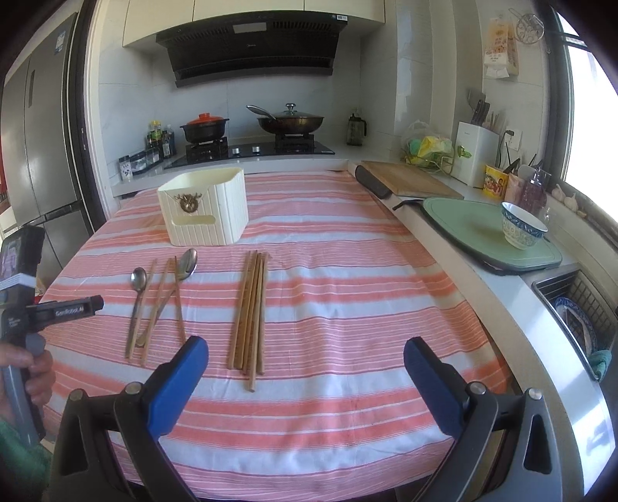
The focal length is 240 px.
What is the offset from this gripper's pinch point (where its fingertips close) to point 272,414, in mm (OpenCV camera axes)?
(-32, 106, 68)

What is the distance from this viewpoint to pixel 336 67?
3.345 feet

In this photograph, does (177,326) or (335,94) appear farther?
(335,94)

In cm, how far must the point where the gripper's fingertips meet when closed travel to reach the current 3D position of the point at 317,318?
17.2

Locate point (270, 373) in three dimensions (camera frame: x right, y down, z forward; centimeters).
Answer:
(-3.8, 11.5, 23.7)

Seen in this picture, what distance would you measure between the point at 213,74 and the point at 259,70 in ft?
0.839

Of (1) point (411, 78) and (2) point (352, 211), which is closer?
(2) point (352, 211)

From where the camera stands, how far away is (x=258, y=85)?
3.441 feet

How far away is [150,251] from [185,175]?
18.8 cm

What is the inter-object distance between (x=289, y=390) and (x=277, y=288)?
162mm

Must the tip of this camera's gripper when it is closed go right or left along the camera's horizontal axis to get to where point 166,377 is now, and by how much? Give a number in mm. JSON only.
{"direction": "left", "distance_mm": 54}

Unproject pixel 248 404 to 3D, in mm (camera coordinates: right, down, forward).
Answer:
(-56, 138, 204)

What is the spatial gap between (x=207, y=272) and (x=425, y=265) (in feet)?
1.255

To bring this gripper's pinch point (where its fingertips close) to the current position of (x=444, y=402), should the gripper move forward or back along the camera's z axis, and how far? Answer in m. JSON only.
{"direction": "back", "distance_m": 0.064}

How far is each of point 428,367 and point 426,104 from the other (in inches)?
45.53

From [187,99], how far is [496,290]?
1.600 metres

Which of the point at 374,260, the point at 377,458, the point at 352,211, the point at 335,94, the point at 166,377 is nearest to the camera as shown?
the point at 166,377

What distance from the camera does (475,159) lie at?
64.1 centimetres

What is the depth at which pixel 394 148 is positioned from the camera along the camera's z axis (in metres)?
0.904

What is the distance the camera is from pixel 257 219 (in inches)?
20.56

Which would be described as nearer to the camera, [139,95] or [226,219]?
[226,219]

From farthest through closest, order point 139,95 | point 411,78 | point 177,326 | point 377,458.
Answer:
point 139,95, point 411,78, point 177,326, point 377,458

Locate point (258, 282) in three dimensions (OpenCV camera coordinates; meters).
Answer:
(-0.071, 0.024, 0.354)

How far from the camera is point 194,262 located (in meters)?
0.372

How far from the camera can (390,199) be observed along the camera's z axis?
0.543m

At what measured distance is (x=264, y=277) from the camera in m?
0.365

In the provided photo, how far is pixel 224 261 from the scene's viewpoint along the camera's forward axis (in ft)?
1.315
